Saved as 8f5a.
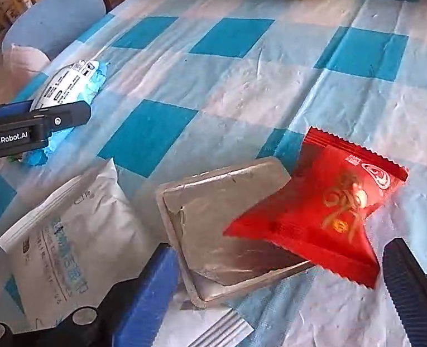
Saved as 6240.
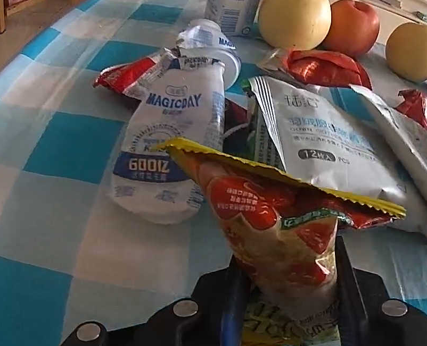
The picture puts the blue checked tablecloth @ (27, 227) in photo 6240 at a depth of 16 centimetres.
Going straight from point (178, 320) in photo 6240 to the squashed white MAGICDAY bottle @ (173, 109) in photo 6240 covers 12 centimetres.
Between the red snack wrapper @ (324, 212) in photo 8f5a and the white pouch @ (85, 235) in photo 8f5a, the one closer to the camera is the red snack wrapper.
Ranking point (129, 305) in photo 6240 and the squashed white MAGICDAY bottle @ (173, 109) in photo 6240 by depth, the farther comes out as the squashed white MAGICDAY bottle @ (173, 109) in photo 6240.
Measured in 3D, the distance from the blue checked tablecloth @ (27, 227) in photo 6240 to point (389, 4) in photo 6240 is 155 centimetres.
